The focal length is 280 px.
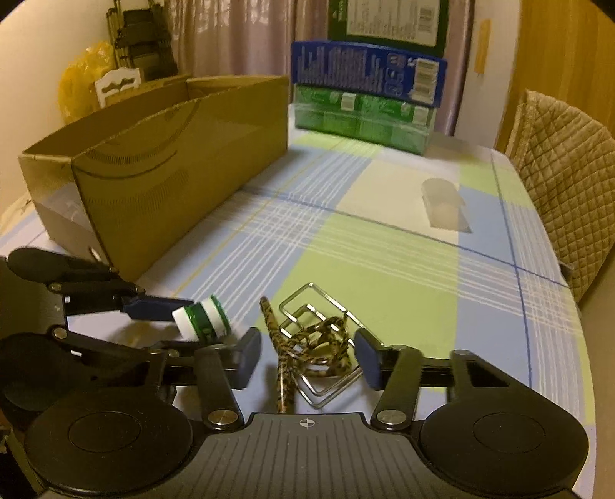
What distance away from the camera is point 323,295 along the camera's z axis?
232 millimetres

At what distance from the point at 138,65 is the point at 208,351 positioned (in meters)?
2.063

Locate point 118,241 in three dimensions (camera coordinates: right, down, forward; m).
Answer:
(-0.156, -0.020, 0.201)

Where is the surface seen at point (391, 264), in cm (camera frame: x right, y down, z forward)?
(7.9, -0.1, 26.1)

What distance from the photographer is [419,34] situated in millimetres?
322

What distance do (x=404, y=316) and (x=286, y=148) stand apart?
0.339m

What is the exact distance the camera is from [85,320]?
0.197m

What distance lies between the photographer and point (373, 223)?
1.014ft

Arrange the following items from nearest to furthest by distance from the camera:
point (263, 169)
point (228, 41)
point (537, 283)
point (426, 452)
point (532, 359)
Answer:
1. point (426, 452)
2. point (532, 359)
3. point (537, 283)
4. point (263, 169)
5. point (228, 41)

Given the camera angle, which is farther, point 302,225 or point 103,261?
point 302,225

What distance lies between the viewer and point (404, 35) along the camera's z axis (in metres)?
0.335

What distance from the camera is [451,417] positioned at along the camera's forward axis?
0.053m

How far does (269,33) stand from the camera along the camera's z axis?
1.217 meters

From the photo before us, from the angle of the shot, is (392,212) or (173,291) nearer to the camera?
(173,291)

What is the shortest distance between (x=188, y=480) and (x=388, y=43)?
0.540 m

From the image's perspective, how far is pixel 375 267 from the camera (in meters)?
0.258

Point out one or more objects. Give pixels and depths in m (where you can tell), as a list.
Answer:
- plaid cloth (384, 246): 0.281 m
- open cardboard box (162, 165): 0.220 m
- quilted chair (561, 173)

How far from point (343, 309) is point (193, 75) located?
6.688 ft
